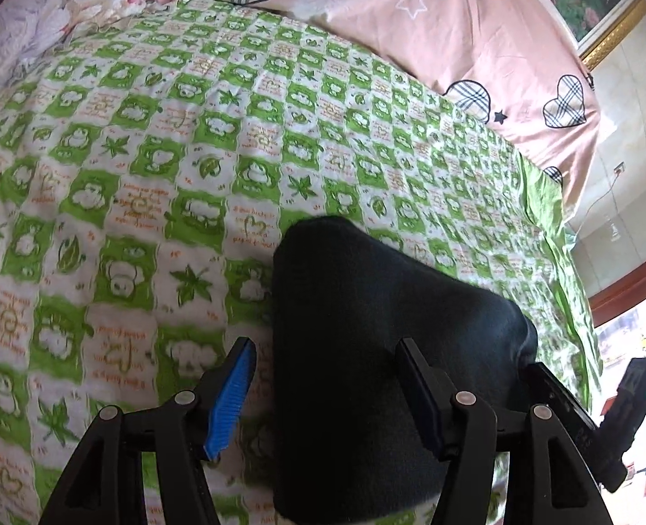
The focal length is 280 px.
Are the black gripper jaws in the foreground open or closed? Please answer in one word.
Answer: Open
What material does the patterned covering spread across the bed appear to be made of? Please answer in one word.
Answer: Fabric
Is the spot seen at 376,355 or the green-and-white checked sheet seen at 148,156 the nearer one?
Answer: the spot seen at 376,355
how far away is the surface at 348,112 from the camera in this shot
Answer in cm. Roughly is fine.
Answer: 33 cm
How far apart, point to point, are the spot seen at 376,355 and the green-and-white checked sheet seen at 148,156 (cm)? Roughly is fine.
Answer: 20 cm
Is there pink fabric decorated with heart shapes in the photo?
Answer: Yes, there is.
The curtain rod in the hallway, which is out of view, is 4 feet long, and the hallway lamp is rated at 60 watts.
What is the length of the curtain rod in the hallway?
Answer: 4 feet
